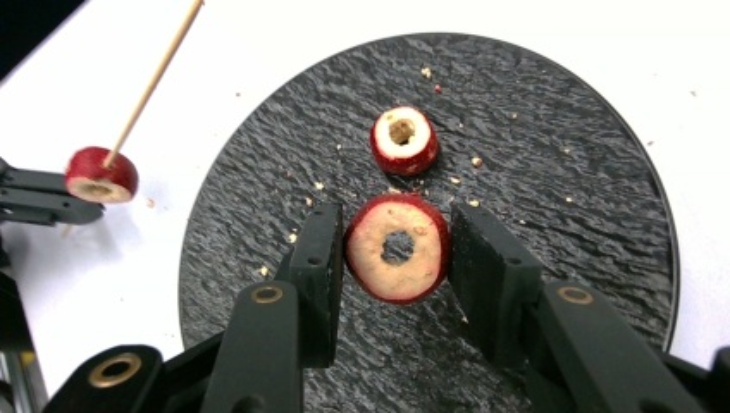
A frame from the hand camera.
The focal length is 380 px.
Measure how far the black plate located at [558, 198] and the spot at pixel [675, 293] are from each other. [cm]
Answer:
Around 4.8cm.
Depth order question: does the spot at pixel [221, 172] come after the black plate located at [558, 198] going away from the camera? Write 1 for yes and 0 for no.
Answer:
1
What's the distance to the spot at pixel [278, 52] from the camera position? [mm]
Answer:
Roughly 253mm from the viewpoint.
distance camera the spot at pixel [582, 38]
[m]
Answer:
The spot at pixel [582, 38] sits about 0.180m away.
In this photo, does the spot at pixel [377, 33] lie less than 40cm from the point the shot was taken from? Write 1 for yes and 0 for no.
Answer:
1
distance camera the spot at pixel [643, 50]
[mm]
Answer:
Its depth is about 168mm.
